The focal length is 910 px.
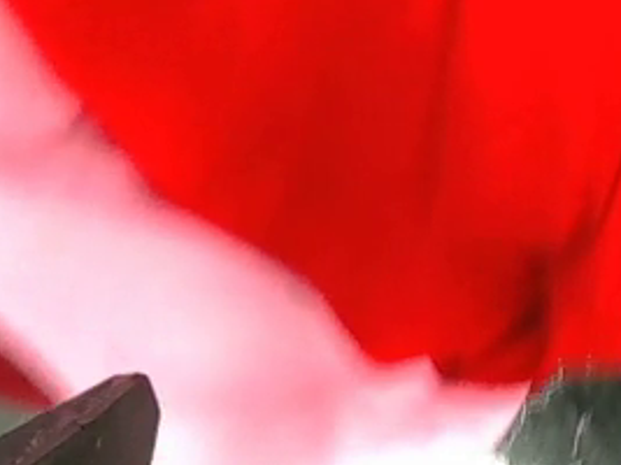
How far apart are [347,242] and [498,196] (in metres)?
0.033

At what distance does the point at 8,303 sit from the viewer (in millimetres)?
187

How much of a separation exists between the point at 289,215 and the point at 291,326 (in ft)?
0.099

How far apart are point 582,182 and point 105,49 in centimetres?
9.2

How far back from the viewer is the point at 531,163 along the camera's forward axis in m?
0.165

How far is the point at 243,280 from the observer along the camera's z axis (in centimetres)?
19.5

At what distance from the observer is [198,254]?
19.1cm

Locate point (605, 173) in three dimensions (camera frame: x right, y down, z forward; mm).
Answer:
(56, -11, 167)

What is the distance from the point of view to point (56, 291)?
0.187 metres

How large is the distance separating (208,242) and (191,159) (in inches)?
0.73

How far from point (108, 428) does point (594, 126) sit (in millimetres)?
101

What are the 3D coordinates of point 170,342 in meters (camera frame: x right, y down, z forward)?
(-0.029, 0.024, 0.197)

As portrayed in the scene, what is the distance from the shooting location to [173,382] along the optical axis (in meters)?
0.200

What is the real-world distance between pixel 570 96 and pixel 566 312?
0.135ft

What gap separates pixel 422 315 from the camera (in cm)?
18.3

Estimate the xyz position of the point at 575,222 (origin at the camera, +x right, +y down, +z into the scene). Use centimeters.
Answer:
(5.0, -0.2, 16.7)

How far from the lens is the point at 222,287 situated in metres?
0.196

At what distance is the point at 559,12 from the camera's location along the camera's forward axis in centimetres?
16.5
